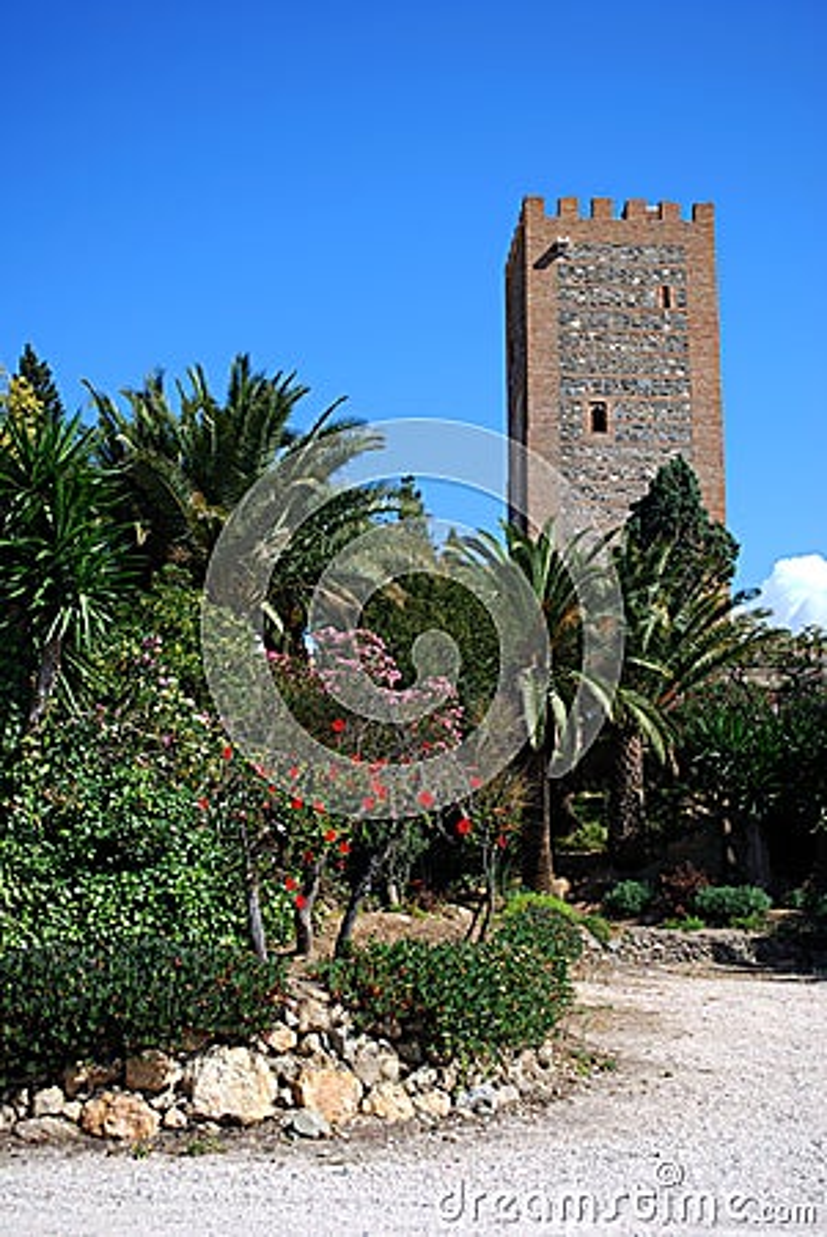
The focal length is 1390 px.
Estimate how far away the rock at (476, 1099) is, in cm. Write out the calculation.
Edges: (456, 1100), (496, 1101)
True span ~ 23.0 cm
Span in pixels = sqrt((496 - 456)**2 + (1101 - 1100)**2) = 40 px
Depth = focal length * true span / span in pixels = 1390 * 23.0 / 40 = 799.2 cm
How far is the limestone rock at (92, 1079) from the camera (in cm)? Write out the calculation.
Edges: (63, 1083), (121, 1070)
True span ~ 32.1 cm
Span in pixels = sqrt((121 - 63)**2 + (1083 - 1070)**2) = 59 px
Depth = focal length * true span / span in pixels = 1390 * 32.1 / 59 = 756.3 cm
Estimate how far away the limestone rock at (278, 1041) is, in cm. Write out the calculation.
Edges: (263, 1040), (297, 1040)
True span ~ 19.5 cm
Span in pixels = 297 - 263 = 34 px
Depth = focal length * true span / span in pixels = 1390 * 19.5 / 34 = 797.2 cm
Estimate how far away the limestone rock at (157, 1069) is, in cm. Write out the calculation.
Edges: (125, 1072), (182, 1072)
True span ~ 31.0 cm
Span in pixels = 182 - 125 = 57 px
Depth = focal length * true span / span in pixels = 1390 * 31.0 / 57 = 756.0 cm
